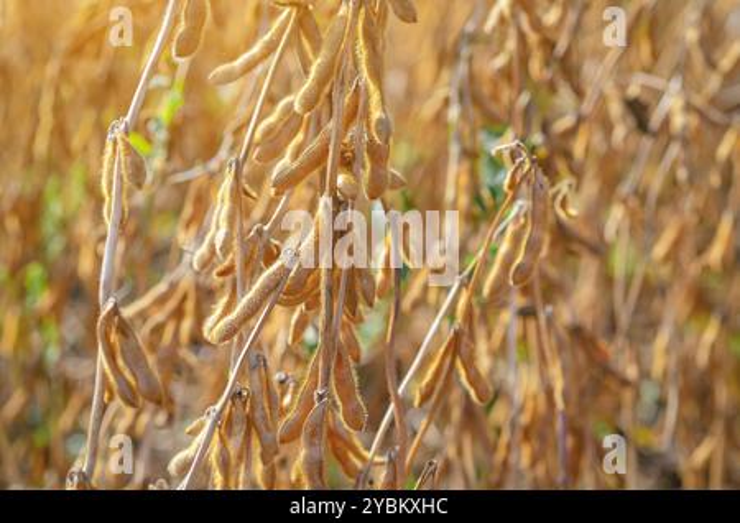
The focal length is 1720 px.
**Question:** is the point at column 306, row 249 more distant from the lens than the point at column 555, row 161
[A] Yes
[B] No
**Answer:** [B]

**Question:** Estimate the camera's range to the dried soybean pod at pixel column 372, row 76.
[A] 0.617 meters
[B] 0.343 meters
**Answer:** [A]

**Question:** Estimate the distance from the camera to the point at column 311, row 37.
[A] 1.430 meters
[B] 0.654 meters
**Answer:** [B]

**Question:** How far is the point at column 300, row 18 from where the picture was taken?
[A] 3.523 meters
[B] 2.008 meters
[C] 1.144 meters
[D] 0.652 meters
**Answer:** [D]

